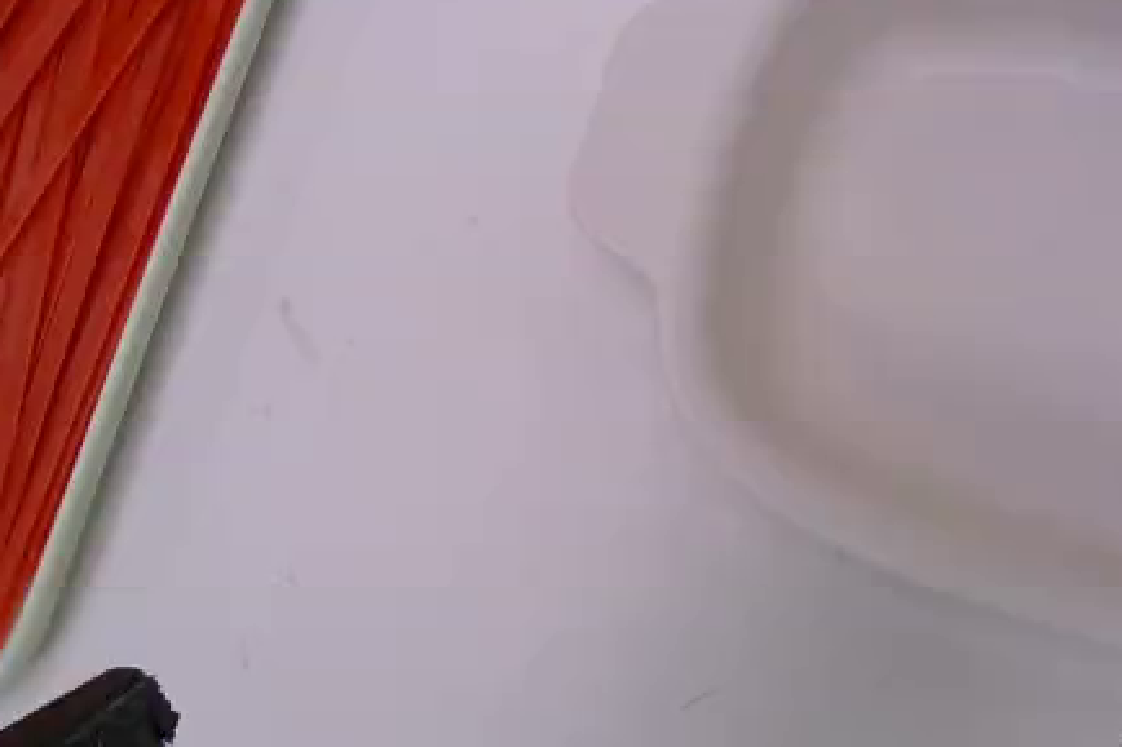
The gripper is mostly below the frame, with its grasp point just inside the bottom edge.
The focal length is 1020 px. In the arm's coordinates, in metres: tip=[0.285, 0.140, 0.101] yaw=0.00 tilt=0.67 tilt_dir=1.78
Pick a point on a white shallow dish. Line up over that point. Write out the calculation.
White shallow dish: at (1043, 208)
Where the gripper would land: (759, 627)
Offset right in the picture ≈ 0.068 m
Offset up in the picture ≈ 0.093 m
Picture right, in the arm's axes = (cos(yaw), sin(yaw)) = (cos(0.00), sin(0.00)) = (1.000, 0.000)
Picture up, in the arm's axes = (-sin(yaw), cos(yaw)) = (0.000, 1.000)
Move = offset right * picture right + offset up * picture up = 0.068 * (1.000, 0.000) + 0.093 * (0.000, 1.000) = (0.068, 0.093) m
Target = tip + move = (0.285, 0.140) + (0.068, 0.093) = (0.353, 0.233) m
Length of the move = sqrt(0.068^2 + 0.093^2) = 0.115 m
Already lined up (within 0.02 m)? 0.115 >= 0.02, so no
